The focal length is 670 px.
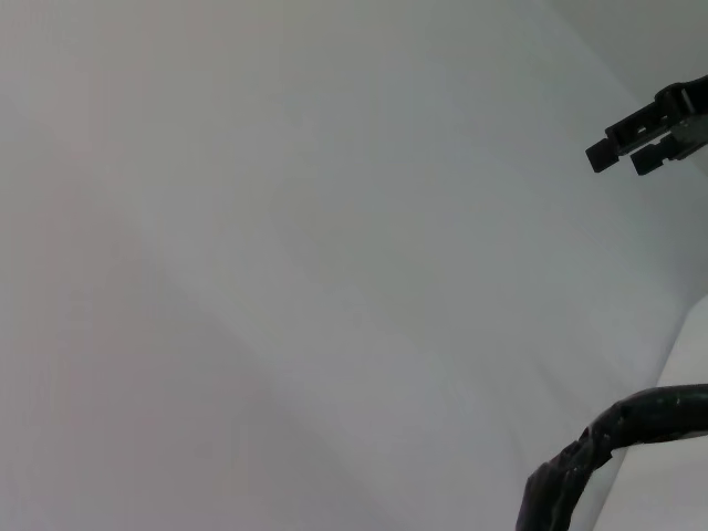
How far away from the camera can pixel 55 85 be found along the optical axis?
0.453 metres

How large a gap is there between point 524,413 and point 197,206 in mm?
287

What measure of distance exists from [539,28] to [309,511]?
0.575m

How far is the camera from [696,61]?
2.187 feet

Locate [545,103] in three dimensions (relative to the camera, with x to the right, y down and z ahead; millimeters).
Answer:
(202, -168, 689)

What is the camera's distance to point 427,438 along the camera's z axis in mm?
466

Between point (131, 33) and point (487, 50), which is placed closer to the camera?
point (131, 33)

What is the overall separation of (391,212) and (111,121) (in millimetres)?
217

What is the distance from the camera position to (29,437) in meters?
0.351

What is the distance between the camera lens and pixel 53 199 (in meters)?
0.419

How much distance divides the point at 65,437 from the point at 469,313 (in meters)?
0.303

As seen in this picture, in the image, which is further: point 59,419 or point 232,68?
point 232,68

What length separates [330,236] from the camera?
501 mm

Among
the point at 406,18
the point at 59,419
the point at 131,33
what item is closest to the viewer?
the point at 59,419

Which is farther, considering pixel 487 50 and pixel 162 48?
pixel 487 50

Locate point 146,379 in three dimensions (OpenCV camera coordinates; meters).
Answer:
(-0.117, 0.065, 0.396)

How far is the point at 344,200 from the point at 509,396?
19.5cm

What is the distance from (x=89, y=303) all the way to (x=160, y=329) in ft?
0.143

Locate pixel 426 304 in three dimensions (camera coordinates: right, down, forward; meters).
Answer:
(0.061, 0.028, 0.515)

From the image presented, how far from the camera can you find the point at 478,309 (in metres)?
0.537

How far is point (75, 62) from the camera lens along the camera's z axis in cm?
46.6

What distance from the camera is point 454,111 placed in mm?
622

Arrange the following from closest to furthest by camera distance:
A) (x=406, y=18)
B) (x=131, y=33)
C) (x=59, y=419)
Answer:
1. (x=59, y=419)
2. (x=131, y=33)
3. (x=406, y=18)
